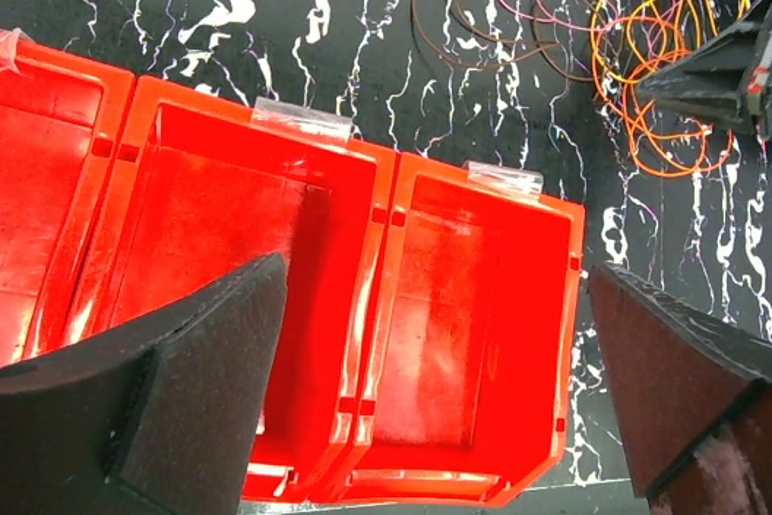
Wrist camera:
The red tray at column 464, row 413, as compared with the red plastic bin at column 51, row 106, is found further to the right in the image.
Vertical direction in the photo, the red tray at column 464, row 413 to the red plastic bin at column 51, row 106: up.
